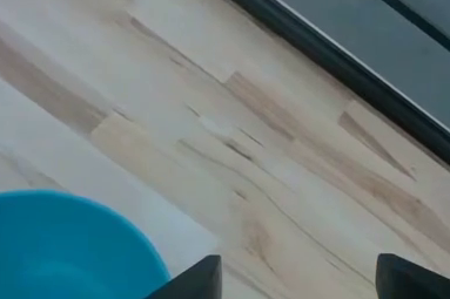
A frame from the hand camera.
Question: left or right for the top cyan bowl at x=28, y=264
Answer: left

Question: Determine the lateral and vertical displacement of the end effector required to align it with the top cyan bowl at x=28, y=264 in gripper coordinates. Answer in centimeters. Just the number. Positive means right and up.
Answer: (-16.3, -6.8)

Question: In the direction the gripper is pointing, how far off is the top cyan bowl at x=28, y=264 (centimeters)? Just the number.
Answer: 11.9

